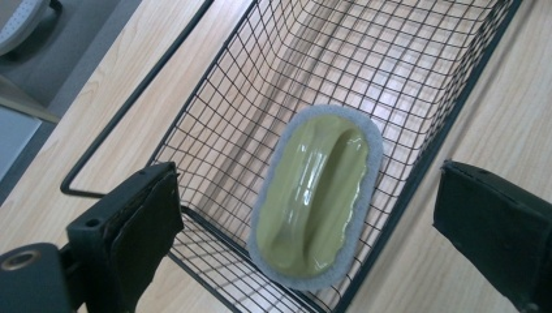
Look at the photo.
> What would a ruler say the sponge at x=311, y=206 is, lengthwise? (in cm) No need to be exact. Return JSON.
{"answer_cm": 13}
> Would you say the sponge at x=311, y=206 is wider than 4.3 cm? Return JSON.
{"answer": true}
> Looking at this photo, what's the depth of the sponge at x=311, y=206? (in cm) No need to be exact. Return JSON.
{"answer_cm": 18}
